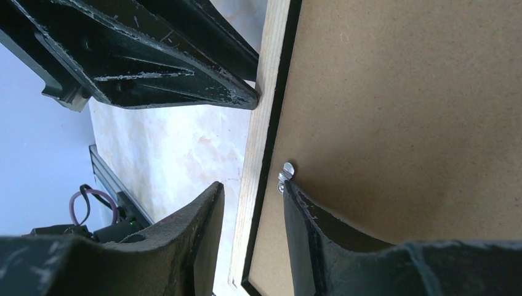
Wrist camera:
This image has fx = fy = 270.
Question: is the small metal clip on the gripper's right side
A. No B. Yes
Answer: B. Yes

